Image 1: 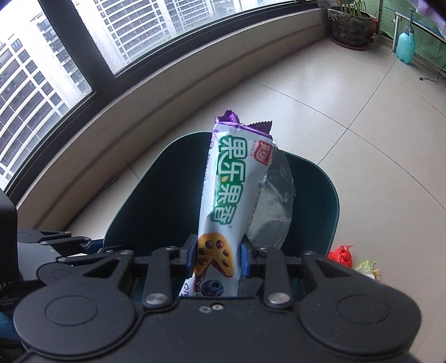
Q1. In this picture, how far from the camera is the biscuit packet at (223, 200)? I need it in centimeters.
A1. 11.5

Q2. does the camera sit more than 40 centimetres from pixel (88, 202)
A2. yep

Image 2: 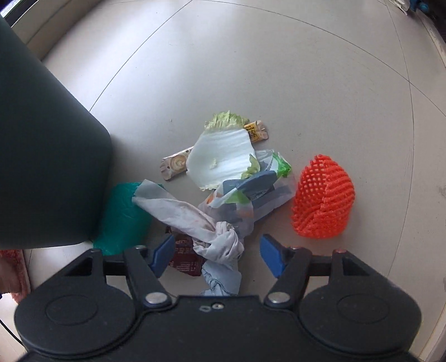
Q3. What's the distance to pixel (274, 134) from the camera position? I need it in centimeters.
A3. 27.9

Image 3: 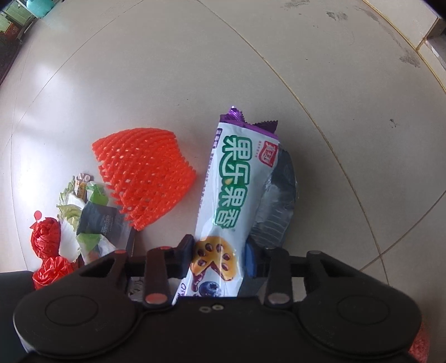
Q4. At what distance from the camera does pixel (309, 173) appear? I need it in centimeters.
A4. 17.6

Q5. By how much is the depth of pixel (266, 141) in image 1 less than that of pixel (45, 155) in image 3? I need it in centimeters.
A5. 14.3

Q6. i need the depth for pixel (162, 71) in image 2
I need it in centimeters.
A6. 31.8

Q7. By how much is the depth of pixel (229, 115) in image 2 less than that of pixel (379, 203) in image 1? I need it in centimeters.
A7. 13.7

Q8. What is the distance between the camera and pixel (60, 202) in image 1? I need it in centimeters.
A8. 54.8

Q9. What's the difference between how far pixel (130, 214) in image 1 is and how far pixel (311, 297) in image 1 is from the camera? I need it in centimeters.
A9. 20.7

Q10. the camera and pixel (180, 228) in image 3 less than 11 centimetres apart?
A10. nope

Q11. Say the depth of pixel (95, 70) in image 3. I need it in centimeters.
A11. 25.3

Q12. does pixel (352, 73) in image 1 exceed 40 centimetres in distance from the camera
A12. yep

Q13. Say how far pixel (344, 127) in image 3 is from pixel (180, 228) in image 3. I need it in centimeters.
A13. 19.5

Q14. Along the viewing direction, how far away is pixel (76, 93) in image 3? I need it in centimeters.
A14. 25.7

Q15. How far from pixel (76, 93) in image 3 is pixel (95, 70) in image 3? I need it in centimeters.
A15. 5.1

